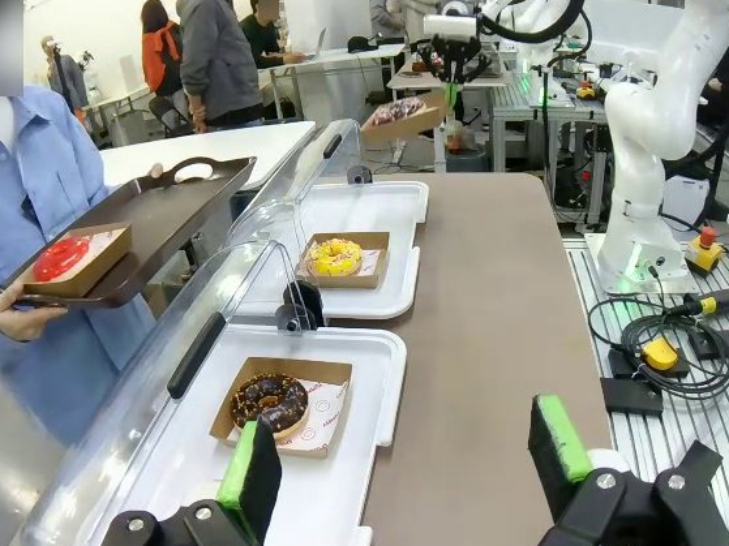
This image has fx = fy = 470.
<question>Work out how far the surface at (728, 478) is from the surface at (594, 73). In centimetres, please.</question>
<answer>251.0</answer>
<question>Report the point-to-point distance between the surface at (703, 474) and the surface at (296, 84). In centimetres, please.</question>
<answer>362.8</answer>
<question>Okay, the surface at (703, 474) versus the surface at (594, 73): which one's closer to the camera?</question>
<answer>surface at (703, 474)</answer>
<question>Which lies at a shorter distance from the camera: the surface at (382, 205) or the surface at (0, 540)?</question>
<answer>surface at (382, 205)</answer>
